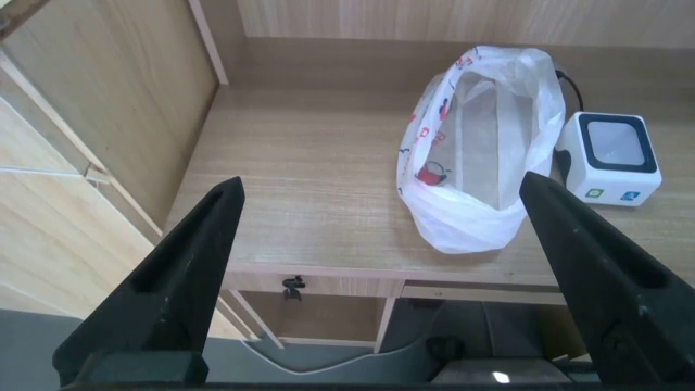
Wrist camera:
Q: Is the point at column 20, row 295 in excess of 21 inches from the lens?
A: Yes.
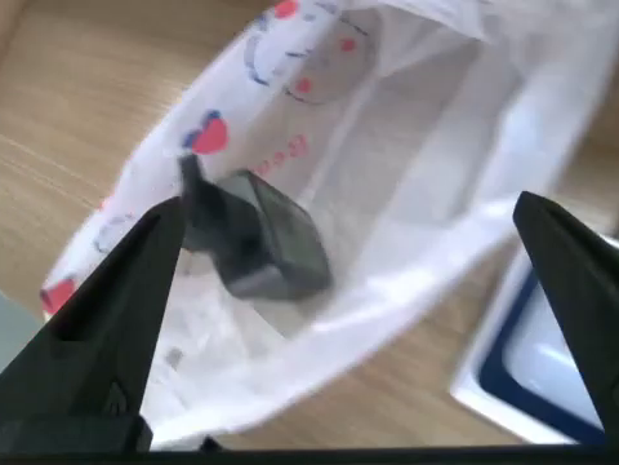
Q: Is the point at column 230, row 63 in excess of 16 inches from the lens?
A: No.
